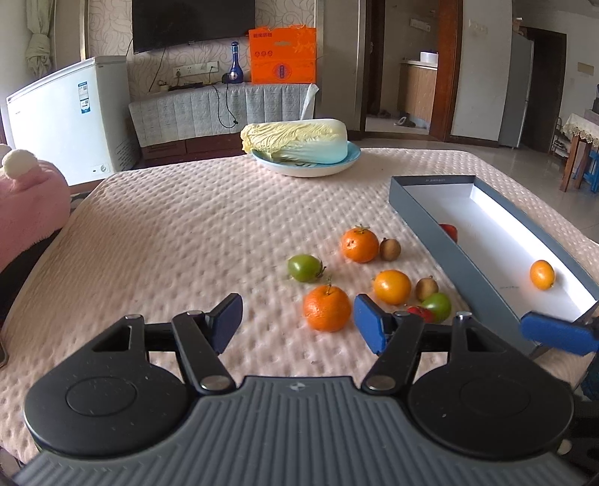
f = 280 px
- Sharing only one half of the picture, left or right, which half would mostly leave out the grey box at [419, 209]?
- Left.
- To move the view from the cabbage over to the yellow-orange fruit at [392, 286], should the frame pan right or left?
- Right.
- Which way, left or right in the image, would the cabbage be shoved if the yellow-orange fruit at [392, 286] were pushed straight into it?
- Left.
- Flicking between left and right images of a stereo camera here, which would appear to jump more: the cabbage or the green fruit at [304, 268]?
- The green fruit.
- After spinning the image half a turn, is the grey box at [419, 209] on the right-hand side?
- No.
